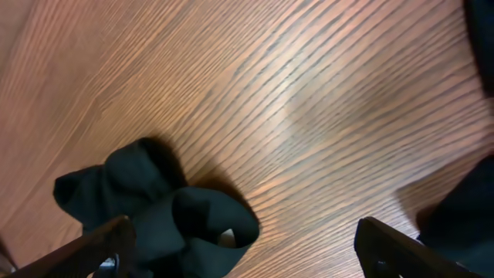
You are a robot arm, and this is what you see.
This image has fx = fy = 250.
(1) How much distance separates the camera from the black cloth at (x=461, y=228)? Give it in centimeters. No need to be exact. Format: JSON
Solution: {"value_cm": 20}
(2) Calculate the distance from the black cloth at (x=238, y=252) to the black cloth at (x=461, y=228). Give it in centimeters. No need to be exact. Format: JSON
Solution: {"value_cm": 22}
